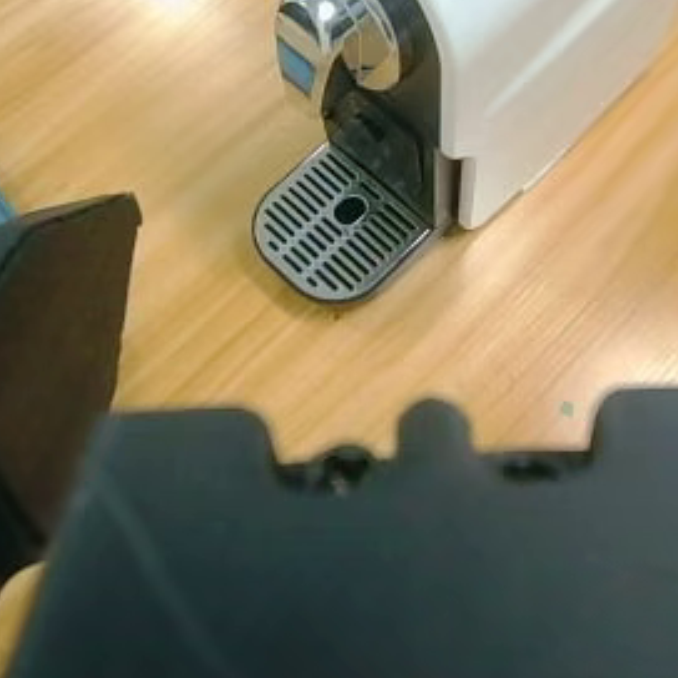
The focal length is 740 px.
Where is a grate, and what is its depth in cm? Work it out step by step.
Location: (335, 228)
Edges: (284, 179), (385, 280)
Size in pixels = sqrt((385 - 284)**2 + (280 - 179)**2) = 143 px
Real size ~ 8.2 cm
Depth = focal length * real size / size in pixels = 740 * 8.2 / 143 = 42.4 cm
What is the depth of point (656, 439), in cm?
5.6
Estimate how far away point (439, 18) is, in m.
0.245
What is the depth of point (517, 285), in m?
0.417
